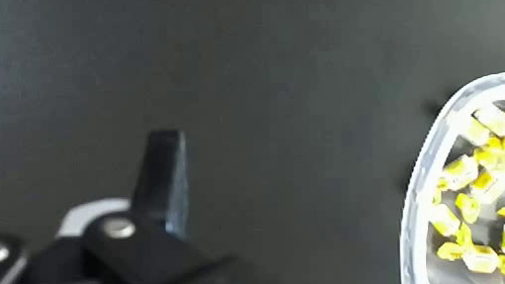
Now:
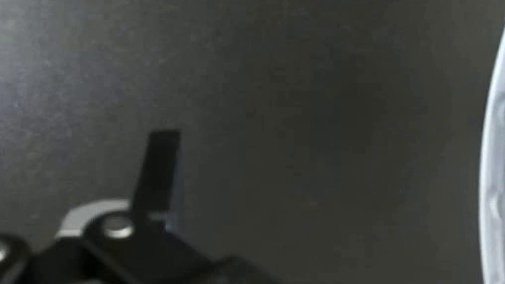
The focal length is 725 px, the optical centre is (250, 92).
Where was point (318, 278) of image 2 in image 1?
[317, 273]
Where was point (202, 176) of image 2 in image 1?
[263, 224]
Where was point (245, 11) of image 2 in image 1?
[292, 143]
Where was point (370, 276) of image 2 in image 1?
[342, 272]
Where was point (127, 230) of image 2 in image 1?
on the gripper
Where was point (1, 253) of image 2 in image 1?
on the gripper
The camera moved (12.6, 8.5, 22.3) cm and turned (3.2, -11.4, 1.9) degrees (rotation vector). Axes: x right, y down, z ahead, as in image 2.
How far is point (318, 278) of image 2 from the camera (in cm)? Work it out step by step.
Same point in image 1: (317, 273)
Lens distortion: small
Without the rotation = (317, 273) rotated by (-3.2, 11.4, -1.9) degrees = (477, 320)
Parallax in x = 477 - 318 = 159 px
Pixels from centre = 477 - 250 = 227 px
Depth = (focal length * move right - pixels from centre * move ahead) / parallax = (725 * 12.6 - 227 * 22.3) / 159 = (9135 - 5062.1) / 159 = 4072.9 / 159 = 25.6 cm
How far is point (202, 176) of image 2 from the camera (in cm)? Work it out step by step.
Same point in image 1: (263, 224)
Lens distortion: small
Without the rotation = (263, 224) rotated by (-3.2, 11.4, -1.9) degrees = (416, 267)
Parallax in x = 416 - 202 = 214 px
Pixels from centre = 416 - 250 = 166 px
Depth = (focal length * move right - pixels from centre * move ahead) / parallax = (725 * 12.6 - 166 * 22.3) / 214 = (9135 - 3701.8) / 214 = 5433.2 / 214 = 25.4 cm
